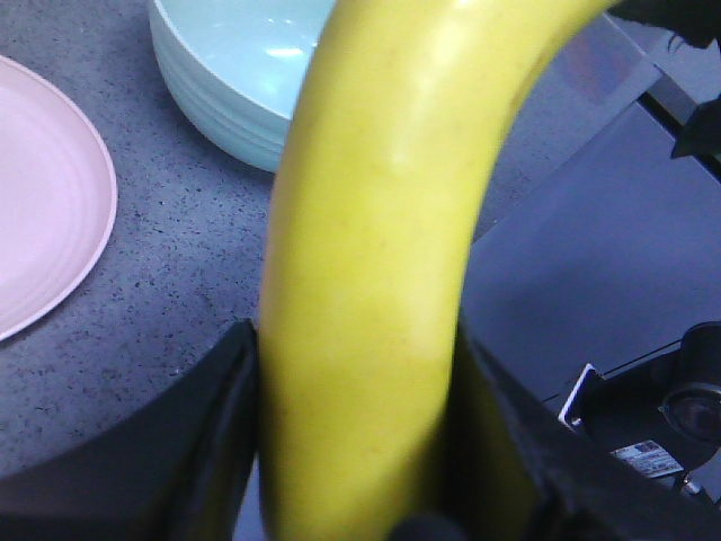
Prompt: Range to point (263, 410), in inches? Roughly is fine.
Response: 4 in

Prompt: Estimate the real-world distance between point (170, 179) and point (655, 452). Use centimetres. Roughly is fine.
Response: 46 cm

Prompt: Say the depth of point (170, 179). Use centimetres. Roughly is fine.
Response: 36 cm

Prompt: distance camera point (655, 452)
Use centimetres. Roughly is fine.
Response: 49 cm

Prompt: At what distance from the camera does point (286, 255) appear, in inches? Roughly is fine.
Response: 4 in

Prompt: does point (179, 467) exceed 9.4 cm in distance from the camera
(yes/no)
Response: no

